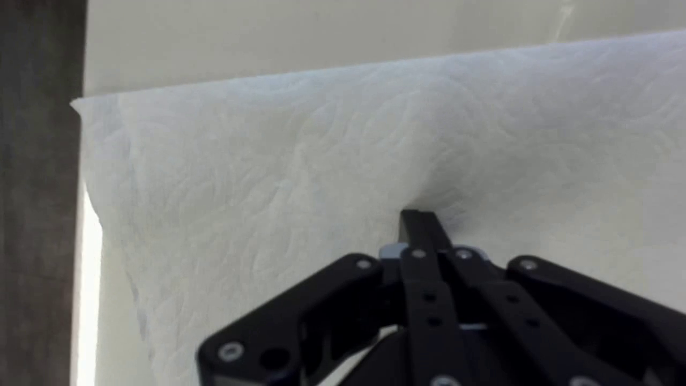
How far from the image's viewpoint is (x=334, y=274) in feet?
0.375

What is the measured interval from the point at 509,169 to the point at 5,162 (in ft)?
3.896

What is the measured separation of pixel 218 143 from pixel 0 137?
109.3 cm

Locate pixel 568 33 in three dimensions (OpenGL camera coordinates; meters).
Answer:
(0.083, 0.060, -0.146)

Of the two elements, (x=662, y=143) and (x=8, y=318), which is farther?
(x=8, y=318)

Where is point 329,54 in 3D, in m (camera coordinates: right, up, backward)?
(-0.006, 0.052, -0.146)

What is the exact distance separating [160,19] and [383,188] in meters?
0.104

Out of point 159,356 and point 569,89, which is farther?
point 159,356

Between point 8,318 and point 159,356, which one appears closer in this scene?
point 159,356

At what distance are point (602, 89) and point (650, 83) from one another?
18 millimetres

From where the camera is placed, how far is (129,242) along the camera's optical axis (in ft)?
0.559

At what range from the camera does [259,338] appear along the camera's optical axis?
89mm

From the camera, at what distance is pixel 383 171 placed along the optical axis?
0.528ft

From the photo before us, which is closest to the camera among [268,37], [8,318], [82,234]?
[268,37]

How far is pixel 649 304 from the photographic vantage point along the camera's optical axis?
102 millimetres

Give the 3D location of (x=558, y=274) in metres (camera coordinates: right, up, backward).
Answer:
(0.063, -0.023, -0.115)

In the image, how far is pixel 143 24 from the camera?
0.462ft

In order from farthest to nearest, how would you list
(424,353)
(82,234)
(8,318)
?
(8,318) → (82,234) → (424,353)

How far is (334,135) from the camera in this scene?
0.518 ft

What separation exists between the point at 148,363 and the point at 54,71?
96.6 cm

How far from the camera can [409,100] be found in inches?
6.06

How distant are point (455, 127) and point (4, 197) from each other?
1.208 metres

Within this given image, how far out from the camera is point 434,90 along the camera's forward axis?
152mm
